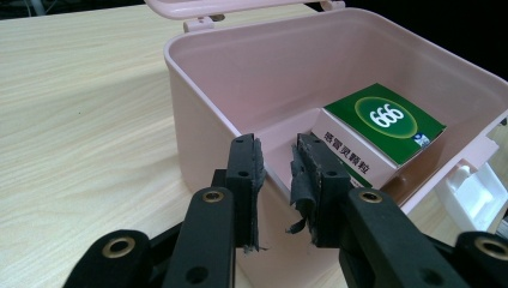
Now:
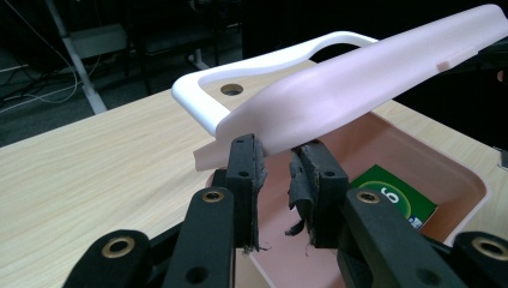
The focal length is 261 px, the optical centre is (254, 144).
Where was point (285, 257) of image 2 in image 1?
hidden
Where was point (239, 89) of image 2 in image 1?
[219, 17]
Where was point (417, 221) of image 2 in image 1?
[424, 138]
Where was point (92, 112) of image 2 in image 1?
hidden
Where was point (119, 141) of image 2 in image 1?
[64, 46]
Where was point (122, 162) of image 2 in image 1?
[66, 68]
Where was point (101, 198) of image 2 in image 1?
[31, 102]
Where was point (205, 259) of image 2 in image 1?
on the gripper
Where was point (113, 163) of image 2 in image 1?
[53, 68]
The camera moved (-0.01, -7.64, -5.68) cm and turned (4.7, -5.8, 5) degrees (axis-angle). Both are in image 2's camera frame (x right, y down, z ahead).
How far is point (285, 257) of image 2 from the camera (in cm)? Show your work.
Same point in image 1: hidden, so can't triangulate
Depth ≈ 30.1 cm
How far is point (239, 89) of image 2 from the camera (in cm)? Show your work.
Same point in image 1: (219, 17)
Lens distortion: small
Corrected for the turn = (219, 17) rotated by (-4.7, 5.8, -5) degrees = (237, 46)
Disparity in y = 46 - 89 = -43 px
Pixels from centre = 46 - 144 = -98 px
Depth = (focal length * move down - pixels from centre * move ahead) / disparity = (261 * (-7.64) - (-98) * (-5.68)) / (-43) = (-1994.04 - 556.64) / (-43) = -2550.68 / (-43) = 59.3 cm
